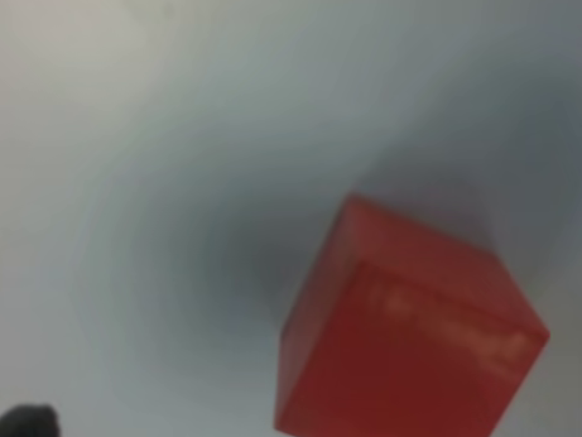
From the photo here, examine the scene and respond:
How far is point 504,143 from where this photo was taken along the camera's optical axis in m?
0.168

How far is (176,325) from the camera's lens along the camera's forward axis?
18.1 centimetres

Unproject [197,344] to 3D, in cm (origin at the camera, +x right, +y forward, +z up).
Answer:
(-2.3, 18.3, -3.0)

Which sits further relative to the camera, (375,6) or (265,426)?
(265,426)

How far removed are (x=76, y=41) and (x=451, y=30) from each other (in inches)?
3.10

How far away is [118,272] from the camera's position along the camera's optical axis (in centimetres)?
17.8

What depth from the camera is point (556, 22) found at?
160 mm

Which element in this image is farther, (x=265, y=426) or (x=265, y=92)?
(x=265, y=426)

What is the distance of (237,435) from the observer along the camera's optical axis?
18.9 centimetres

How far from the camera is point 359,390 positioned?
140 mm

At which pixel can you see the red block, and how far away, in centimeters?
[409, 347], 13.8 centimeters

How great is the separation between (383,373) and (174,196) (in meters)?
0.064

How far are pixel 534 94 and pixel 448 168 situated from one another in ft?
0.078

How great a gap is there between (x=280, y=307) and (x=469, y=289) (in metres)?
0.051

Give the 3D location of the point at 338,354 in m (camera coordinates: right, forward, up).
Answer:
(0.009, 0.138, -0.025)

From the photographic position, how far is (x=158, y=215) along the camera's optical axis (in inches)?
6.85

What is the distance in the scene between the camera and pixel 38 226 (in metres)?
0.175
